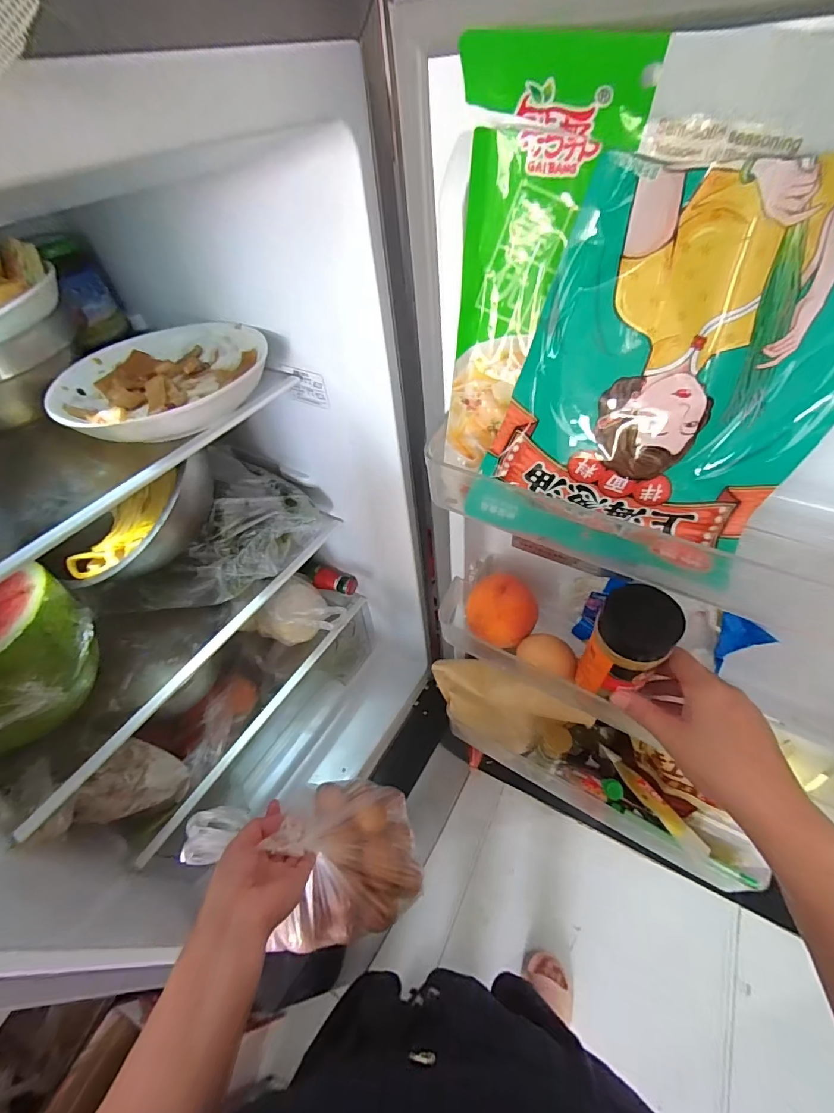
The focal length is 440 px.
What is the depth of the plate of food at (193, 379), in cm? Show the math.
Edge pixels: (44, 410), (266, 363)
Physical span: about 21.0 cm
Apparent span = sqrt((266 - 44)^2 + (410 - 363)^2) = 227 px
Distance from the camera = focal length * physical span / apparent span = 440 * 21.0 / 227 = 40.7 cm
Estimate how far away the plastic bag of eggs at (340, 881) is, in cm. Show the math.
Edge pixels: (341, 782), (341, 945)
Physical span: about 18.7 cm
Apparent span = 945 - 782 = 163 px
Distance from the camera = focal length * physical span / apparent span = 440 * 18.7 / 163 = 50.5 cm
